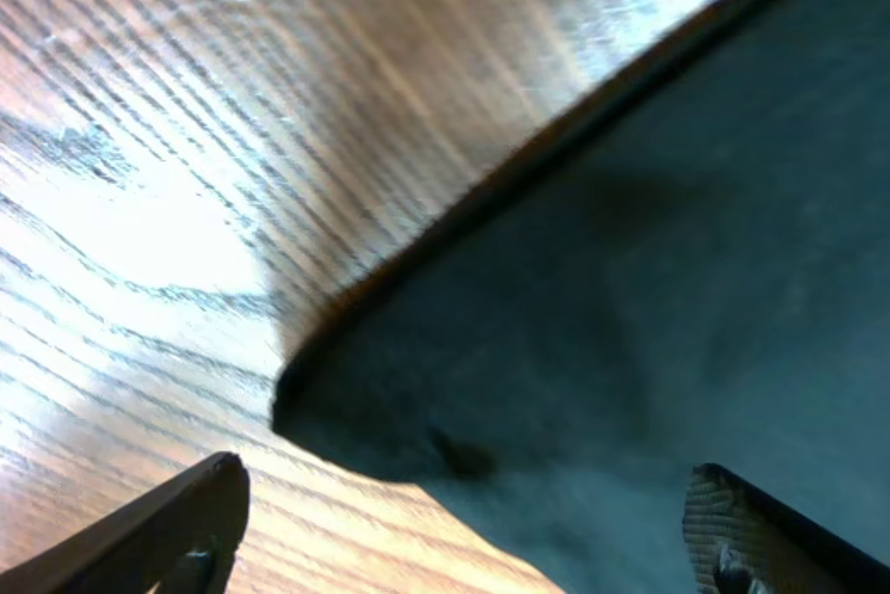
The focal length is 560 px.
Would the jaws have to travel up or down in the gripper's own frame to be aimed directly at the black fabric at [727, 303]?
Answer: Up.
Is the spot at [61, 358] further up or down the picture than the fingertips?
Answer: Up.
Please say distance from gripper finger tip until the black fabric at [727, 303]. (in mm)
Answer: 58 mm.
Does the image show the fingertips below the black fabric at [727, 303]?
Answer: Yes.
